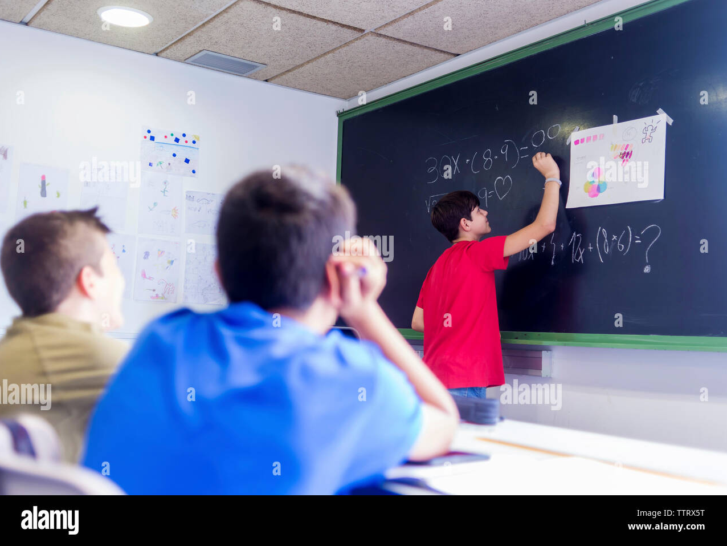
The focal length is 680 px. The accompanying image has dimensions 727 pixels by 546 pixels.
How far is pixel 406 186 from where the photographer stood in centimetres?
398

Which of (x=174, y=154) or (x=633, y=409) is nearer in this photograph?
(x=633, y=409)

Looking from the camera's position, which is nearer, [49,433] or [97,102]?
[49,433]

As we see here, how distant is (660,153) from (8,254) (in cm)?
234

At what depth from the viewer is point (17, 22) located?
351 centimetres

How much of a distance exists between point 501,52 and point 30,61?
246cm

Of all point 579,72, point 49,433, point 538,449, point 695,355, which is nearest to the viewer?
point 49,433

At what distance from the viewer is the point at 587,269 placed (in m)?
2.88

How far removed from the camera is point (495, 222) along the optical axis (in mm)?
3356

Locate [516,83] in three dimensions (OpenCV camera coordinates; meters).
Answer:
(0.75, -0.93, 3.33)

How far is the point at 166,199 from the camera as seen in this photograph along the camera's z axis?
3933mm

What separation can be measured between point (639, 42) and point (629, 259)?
90 centimetres

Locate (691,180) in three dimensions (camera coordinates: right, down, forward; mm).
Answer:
(1239, -348, 2552)

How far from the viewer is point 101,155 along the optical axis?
3.74 meters

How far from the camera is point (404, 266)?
394 cm

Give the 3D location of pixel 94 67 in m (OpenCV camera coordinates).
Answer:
(-1.49, -1.14, 3.74)

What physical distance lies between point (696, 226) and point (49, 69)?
3.25 metres

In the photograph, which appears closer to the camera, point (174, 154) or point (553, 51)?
point (553, 51)

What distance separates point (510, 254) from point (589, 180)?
458mm

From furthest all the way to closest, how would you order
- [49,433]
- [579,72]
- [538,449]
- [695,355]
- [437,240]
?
[437,240], [579,72], [695,355], [538,449], [49,433]

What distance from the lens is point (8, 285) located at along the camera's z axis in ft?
4.32

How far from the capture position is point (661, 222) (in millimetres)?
2644
